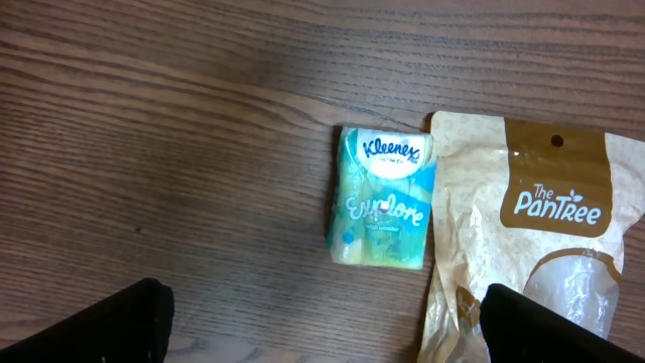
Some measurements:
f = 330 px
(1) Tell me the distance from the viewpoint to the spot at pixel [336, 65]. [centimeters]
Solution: 18.8 centimeters
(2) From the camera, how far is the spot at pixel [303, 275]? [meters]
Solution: 0.206 meters
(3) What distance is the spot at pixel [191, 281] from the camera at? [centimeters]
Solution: 20.2 centimeters
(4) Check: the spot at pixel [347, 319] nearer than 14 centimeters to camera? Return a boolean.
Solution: false
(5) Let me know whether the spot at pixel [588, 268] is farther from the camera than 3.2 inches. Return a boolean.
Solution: true
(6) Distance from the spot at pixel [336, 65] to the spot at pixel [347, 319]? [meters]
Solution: 0.159 meters
